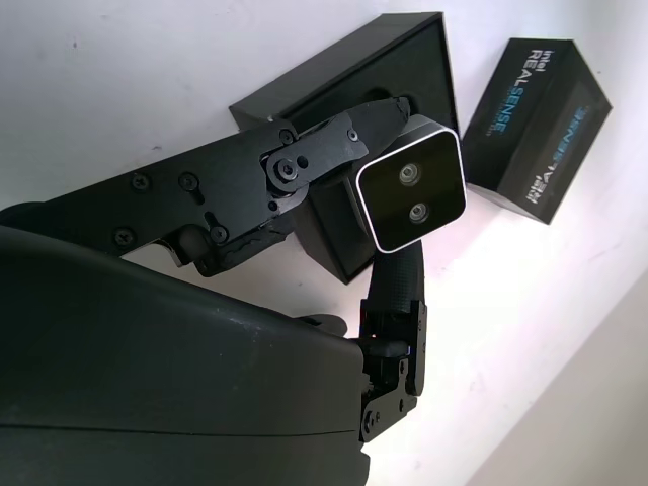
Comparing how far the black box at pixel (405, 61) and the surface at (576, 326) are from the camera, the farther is the surface at (576, 326).
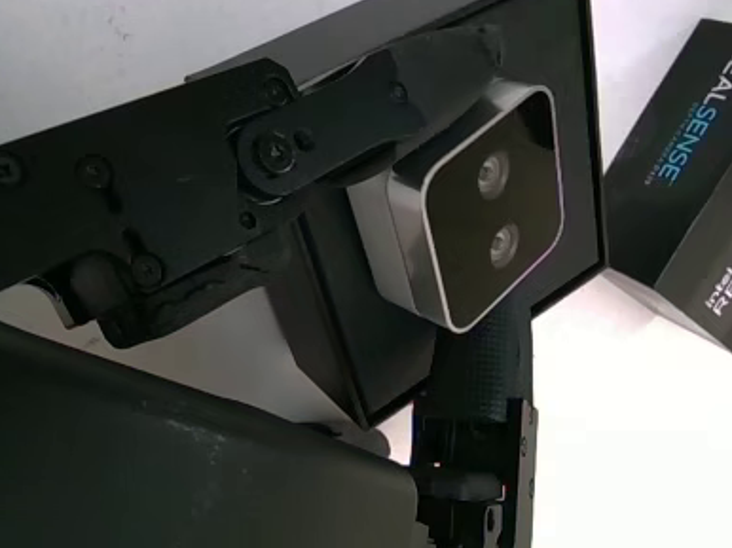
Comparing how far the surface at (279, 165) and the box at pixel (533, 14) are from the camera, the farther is the box at pixel (533, 14).
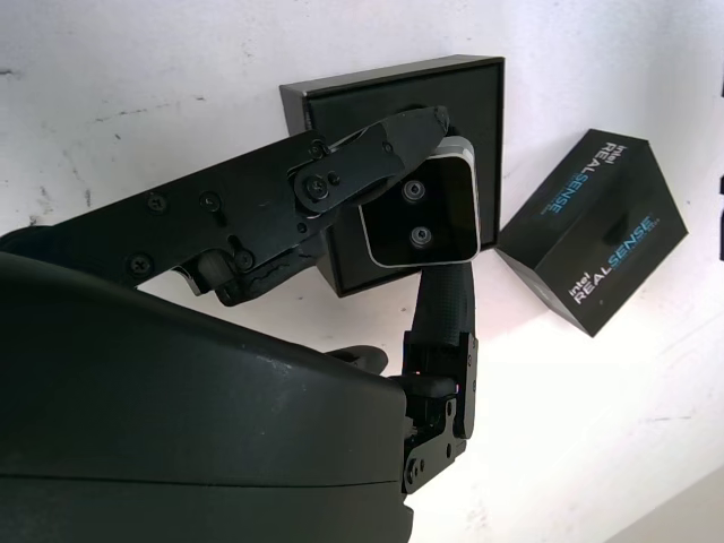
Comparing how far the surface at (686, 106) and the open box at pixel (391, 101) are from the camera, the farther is the surface at (686, 106).
